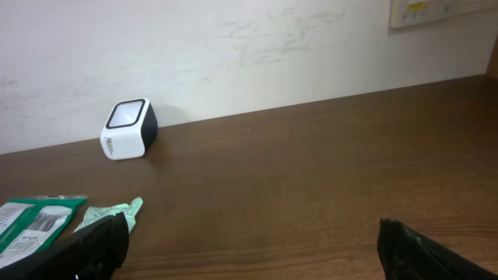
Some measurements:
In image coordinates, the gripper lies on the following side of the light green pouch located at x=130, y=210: right.
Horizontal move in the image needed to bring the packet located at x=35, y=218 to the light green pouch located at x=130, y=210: right.
